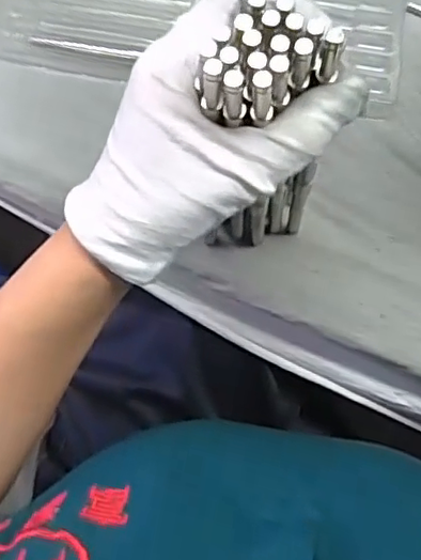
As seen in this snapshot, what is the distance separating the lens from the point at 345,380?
1.410 feet

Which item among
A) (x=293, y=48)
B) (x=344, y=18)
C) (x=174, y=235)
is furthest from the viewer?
(x=344, y=18)

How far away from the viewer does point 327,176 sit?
0.414 metres

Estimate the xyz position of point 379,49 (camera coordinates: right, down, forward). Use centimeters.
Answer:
(11.6, -15.9, 43.3)

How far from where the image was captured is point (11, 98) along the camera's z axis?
0.421 metres

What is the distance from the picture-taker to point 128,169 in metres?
0.236

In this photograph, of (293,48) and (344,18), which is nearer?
(293,48)

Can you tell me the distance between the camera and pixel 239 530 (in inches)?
9.85

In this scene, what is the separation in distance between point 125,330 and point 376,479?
211mm

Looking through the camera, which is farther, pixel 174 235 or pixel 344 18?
pixel 344 18

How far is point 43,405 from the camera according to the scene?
0.317 meters

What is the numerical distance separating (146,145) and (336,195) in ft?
0.682

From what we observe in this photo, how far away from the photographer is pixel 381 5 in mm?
439

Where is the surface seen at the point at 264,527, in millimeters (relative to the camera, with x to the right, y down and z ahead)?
(19, 87, 252)

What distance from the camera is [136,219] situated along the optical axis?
0.795 feet

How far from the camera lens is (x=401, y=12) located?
1.441 feet

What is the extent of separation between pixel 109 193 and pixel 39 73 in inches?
8.86

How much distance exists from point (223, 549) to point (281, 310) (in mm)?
179

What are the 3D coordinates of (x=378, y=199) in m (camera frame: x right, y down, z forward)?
(0.106, -0.053, 0.414)

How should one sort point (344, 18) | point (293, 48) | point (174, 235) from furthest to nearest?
1. point (344, 18)
2. point (174, 235)
3. point (293, 48)

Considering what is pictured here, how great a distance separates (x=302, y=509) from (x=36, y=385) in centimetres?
12.8

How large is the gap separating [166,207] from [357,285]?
0.659 feet
